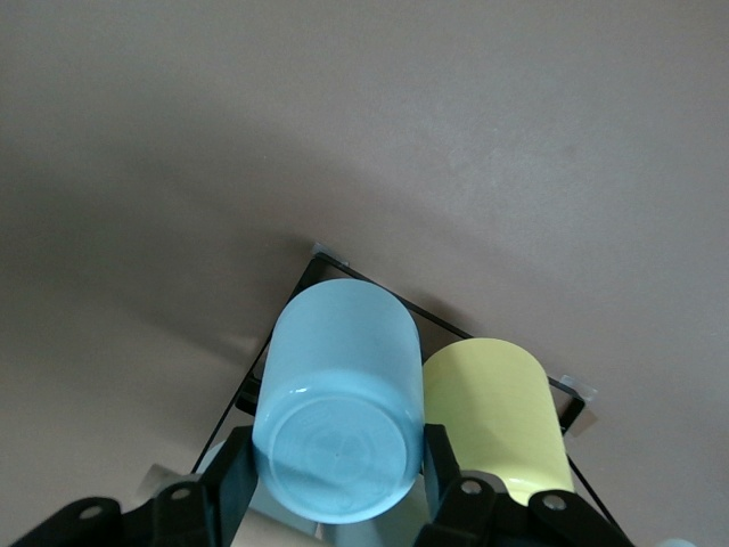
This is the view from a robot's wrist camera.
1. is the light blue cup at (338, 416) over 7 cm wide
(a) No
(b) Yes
a
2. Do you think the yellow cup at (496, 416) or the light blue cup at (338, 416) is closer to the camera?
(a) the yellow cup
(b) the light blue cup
b
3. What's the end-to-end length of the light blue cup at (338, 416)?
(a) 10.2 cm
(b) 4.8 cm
a
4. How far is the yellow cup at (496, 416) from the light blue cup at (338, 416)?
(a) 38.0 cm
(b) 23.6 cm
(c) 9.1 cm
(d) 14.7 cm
c
